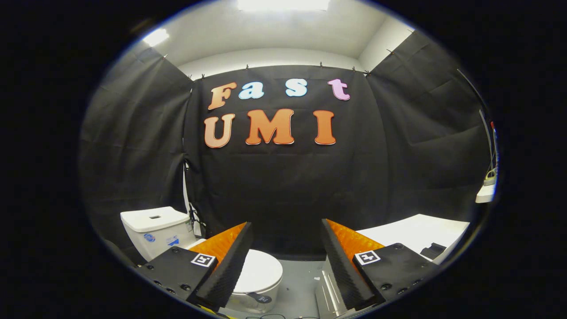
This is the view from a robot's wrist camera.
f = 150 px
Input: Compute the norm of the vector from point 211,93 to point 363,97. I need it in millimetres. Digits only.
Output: 1610
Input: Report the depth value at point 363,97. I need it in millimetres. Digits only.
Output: 1147
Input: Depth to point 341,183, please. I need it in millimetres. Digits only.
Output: 1144
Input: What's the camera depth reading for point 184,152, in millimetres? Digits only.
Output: 1302
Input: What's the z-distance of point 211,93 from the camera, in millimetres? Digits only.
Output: 1283
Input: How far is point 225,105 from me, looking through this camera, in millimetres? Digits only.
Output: 1277
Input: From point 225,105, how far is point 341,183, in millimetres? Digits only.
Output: 1401
